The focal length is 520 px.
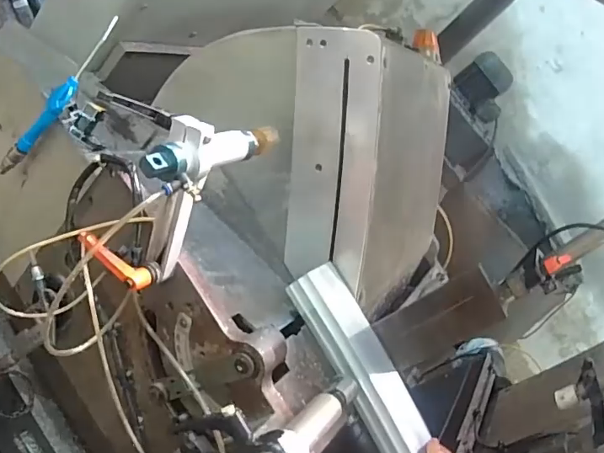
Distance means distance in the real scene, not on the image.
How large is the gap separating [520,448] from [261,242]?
541 millimetres

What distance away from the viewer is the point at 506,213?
5.620ft

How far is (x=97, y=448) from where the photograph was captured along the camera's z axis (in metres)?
0.82

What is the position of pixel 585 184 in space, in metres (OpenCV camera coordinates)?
(1.403, -0.266, 2.262)

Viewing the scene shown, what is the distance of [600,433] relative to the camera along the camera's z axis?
633mm

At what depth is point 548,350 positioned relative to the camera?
8.474 feet

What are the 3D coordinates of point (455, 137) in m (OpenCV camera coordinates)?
(0.589, -0.347, 1.893)

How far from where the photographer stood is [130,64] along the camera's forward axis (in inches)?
41.08

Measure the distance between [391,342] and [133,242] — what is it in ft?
1.33

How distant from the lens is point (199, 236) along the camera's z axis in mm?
763

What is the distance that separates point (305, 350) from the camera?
685 mm

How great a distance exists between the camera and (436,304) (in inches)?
28.11

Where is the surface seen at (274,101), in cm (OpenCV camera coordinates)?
(-3.4, -18.7, 76.0)

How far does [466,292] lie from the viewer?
695 mm
